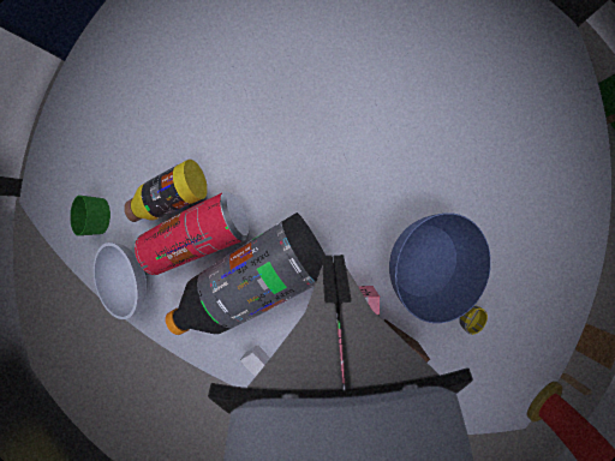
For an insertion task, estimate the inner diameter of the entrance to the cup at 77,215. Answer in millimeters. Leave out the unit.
58

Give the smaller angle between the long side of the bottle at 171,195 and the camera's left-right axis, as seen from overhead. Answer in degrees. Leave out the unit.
17

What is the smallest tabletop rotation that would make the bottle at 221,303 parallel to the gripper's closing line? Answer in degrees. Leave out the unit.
30

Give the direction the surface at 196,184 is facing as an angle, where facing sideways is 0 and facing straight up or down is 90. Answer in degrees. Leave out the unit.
0

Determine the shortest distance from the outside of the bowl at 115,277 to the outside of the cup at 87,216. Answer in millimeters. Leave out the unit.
42

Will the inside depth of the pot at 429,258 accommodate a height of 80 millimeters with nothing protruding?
no

